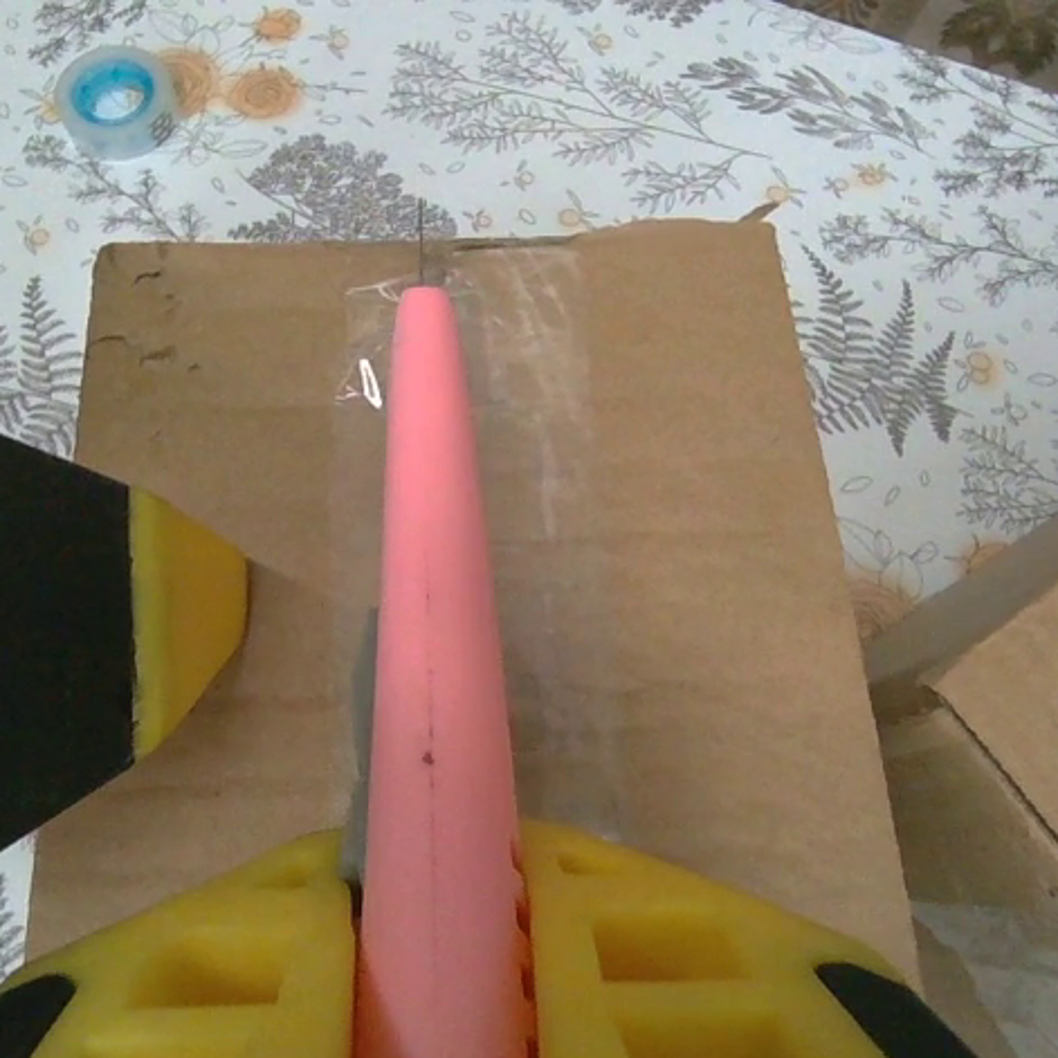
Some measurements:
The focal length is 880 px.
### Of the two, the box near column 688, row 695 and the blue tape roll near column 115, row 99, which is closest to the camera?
the box

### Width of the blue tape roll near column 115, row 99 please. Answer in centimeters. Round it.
5 centimeters

